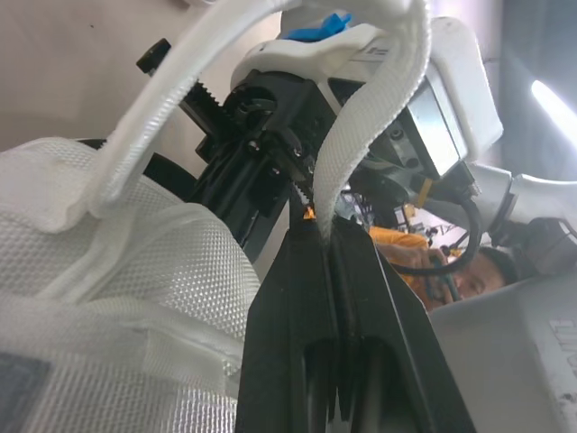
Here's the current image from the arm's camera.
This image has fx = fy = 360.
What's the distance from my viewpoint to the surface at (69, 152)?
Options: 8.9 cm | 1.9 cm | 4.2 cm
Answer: 8.9 cm
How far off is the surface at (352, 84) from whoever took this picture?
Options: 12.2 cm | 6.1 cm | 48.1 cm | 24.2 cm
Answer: 12.2 cm
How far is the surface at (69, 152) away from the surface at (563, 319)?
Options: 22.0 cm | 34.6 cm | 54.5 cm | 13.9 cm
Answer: 34.6 cm
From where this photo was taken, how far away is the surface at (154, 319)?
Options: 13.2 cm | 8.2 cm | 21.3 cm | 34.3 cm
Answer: 8.2 cm
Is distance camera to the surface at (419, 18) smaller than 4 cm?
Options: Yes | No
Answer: No
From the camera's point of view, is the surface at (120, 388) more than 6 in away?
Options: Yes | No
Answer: No
